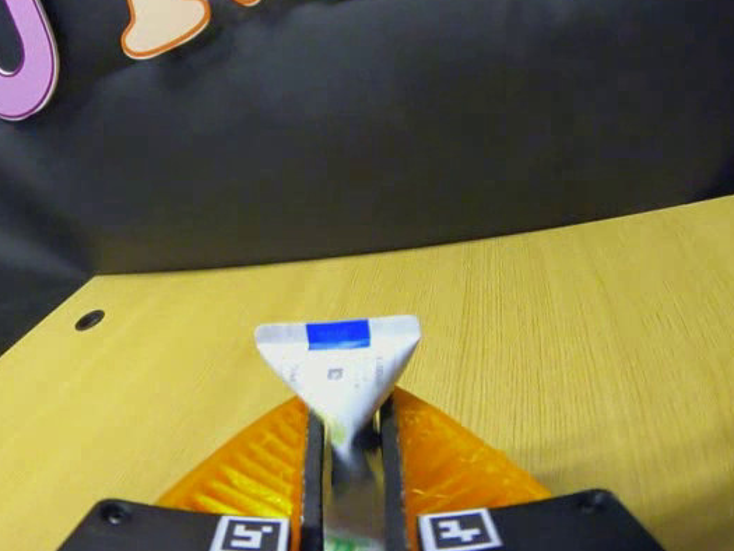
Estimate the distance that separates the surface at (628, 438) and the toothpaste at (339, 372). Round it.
19 centimeters.
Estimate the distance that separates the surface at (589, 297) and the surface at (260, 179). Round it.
37 centimeters.
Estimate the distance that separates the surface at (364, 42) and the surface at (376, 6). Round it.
4 centimeters.
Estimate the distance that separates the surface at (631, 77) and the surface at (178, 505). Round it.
49 centimeters.
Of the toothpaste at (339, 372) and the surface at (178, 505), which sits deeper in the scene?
The toothpaste at (339, 372).
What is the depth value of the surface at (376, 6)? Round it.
36 centimeters.
